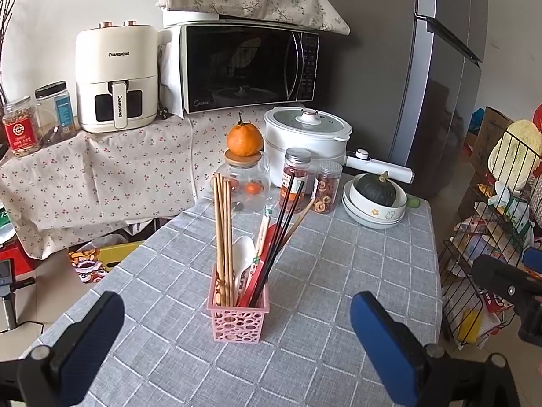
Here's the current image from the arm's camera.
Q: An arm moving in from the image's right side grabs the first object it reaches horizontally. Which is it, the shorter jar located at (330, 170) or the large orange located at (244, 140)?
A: the shorter jar
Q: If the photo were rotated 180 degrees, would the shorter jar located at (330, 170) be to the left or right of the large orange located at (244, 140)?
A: left
